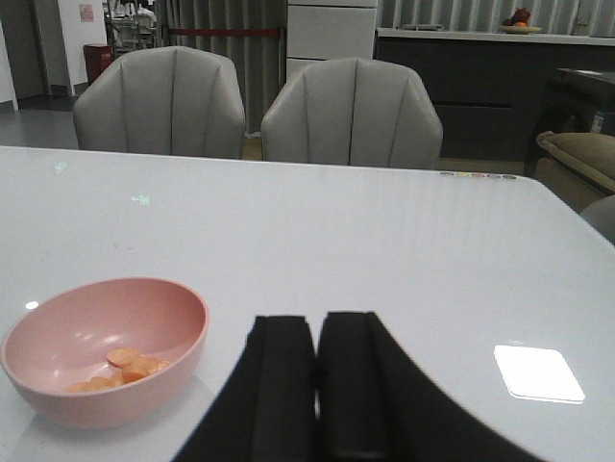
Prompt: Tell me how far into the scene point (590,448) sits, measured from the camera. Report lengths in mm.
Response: 322 mm

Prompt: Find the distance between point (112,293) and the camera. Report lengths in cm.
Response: 39.8 cm

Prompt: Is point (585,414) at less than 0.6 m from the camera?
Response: yep

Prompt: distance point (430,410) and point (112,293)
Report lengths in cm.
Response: 37.4 cm

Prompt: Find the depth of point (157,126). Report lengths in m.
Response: 1.303 m

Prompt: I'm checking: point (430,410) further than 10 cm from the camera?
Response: nope

